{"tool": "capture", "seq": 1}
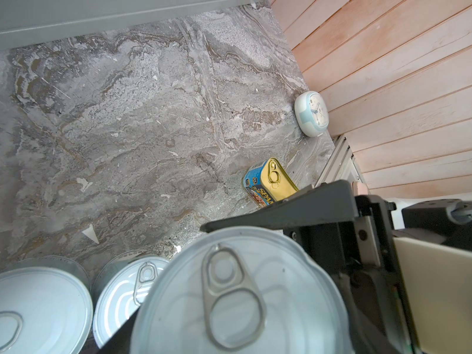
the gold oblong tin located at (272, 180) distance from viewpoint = 31.1 centimeters
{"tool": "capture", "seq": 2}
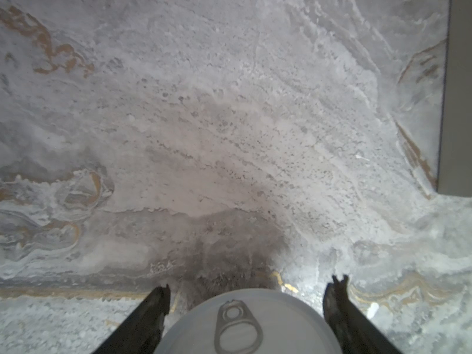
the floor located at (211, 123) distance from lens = 11.1 centimeters
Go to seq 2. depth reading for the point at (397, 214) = 12.2 centimeters
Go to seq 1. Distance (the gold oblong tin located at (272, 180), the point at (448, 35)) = 47.4 centimeters
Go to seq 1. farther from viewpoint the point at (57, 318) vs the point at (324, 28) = The point at (324, 28)
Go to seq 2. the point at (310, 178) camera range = 11.7 centimeters
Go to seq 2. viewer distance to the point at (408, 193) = 12.2 centimeters
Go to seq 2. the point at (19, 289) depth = 10.6 centimeters
